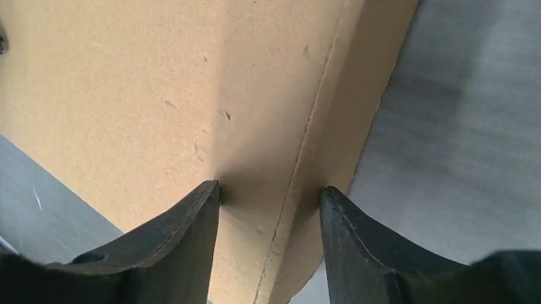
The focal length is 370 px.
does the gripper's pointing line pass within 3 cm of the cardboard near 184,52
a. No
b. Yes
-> a
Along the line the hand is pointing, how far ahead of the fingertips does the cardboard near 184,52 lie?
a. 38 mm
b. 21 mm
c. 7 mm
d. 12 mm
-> a
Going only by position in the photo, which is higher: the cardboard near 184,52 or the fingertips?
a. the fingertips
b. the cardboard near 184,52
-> b
